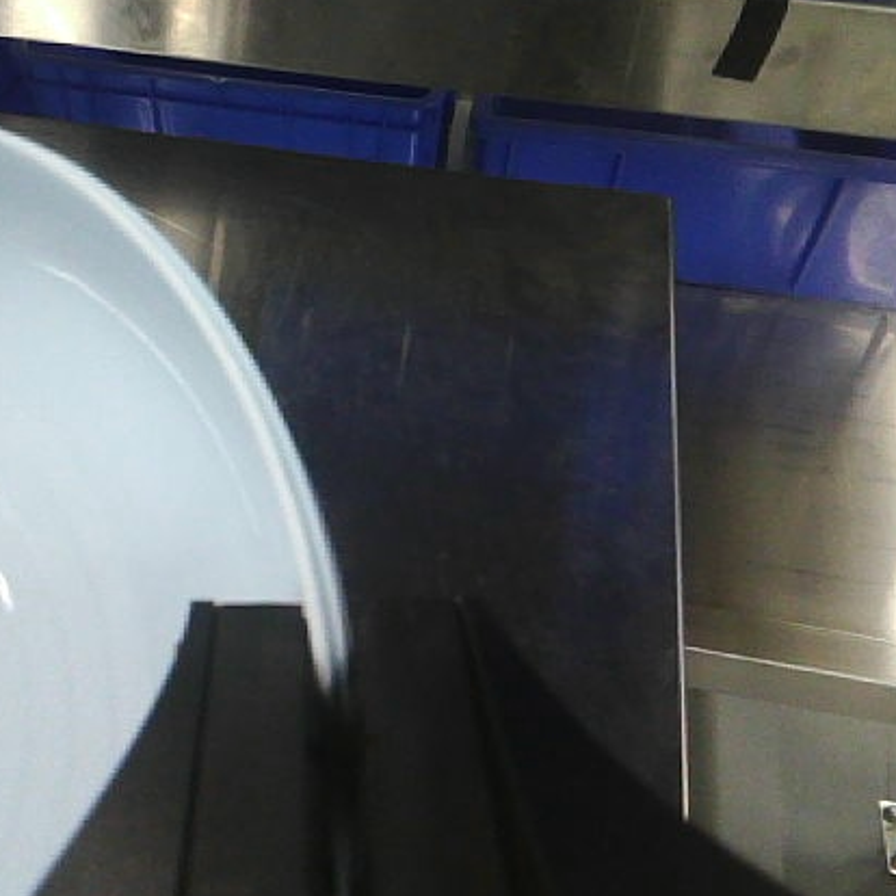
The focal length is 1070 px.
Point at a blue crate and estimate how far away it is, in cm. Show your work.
Location: (161, 96)
Endpoints: (18, 79), (444, 130)
Size in the image = sqrt((444 - 18)^2 + (130 - 79)^2) = 429 px
Real size: about 42.6 cm
Depth = focal length * real size / size in the image = 1070 * 42.6 / 429 = 106.3 cm
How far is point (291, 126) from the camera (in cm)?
109.7
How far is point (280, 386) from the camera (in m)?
0.425
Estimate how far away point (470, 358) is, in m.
0.433
